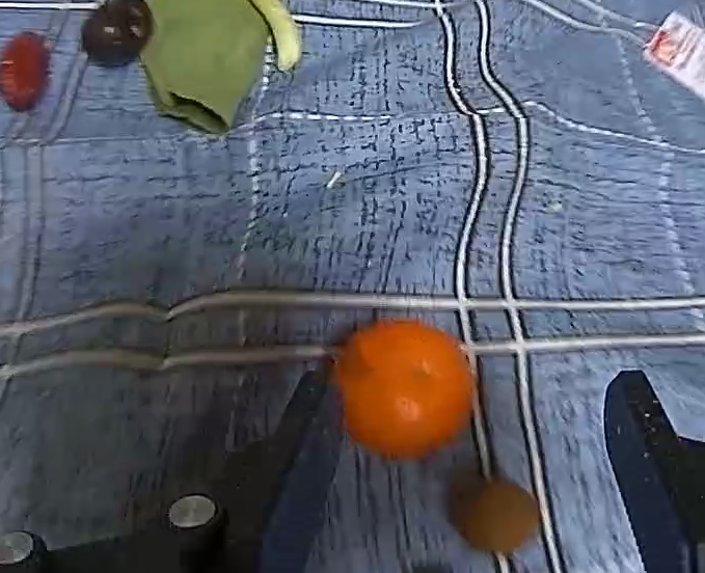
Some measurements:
Tell me if the spot at pixel (x=103, y=363) is beyond 100mm from the camera. Return a boolean. Answer: true
camera to the orange distance pls
[mm] Answer in a sentence. Answer: I'd say 150mm.
